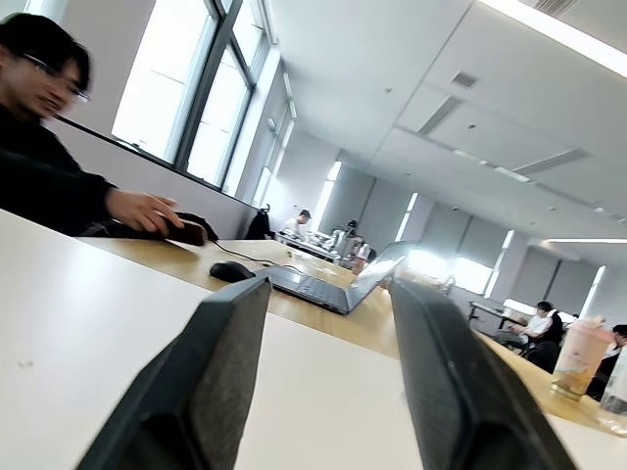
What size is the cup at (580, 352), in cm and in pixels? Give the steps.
True span ≈ 17.3 cm
Endpoints: (562, 391), (597, 320)
Apparent span = sqrt((597 - 562)^2 + (391 - 320)^2) = 79 px
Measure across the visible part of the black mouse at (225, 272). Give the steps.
True span ≈ 6.8 cm
Endpoints: (210, 272), (252, 272)
Apparent span = 252 - 210 = 42 px
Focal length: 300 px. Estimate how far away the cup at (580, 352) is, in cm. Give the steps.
Distance = focal length * true span / apparent span = 300 * 17.3 / 79 = 65.7 cm
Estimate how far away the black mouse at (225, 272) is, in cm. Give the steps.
Distance = focal length * true span / apparent span = 300 * 6.8 / 42 = 48.6 cm
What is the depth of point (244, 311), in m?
0.077
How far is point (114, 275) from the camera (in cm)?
30.9
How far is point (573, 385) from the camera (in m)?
0.638
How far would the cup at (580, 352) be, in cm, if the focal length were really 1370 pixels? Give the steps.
Distance = focal length * true span / apparent span = 1370 * 17.3 / 79 = 300.0 cm
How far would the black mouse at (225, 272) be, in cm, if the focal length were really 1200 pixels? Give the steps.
Distance = focal length * true span / apparent span = 1200 * 6.8 / 42 = 194.3 cm
